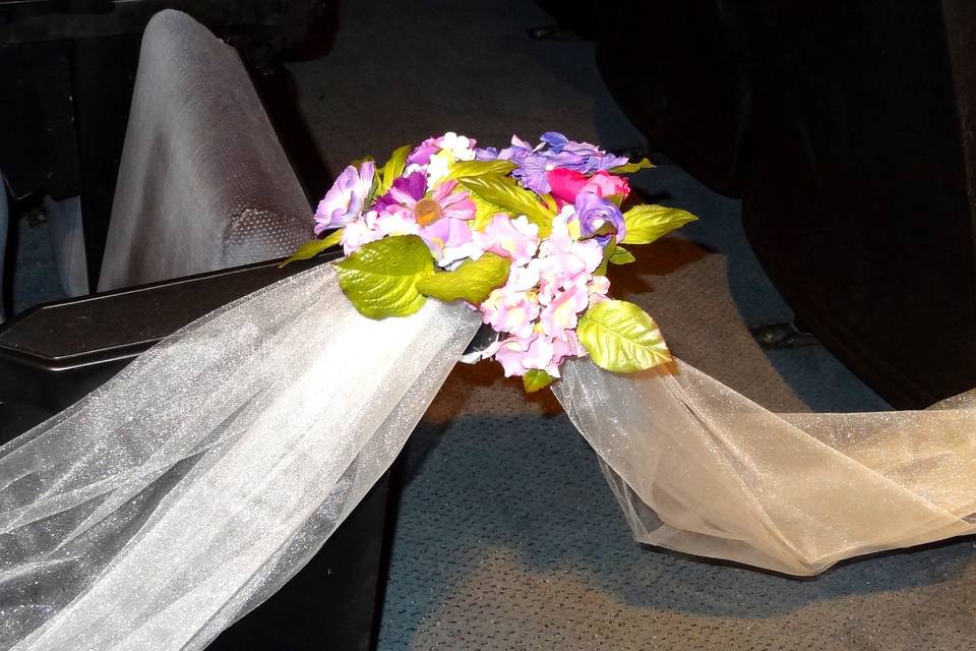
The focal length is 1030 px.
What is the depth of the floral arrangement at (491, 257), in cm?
77.3
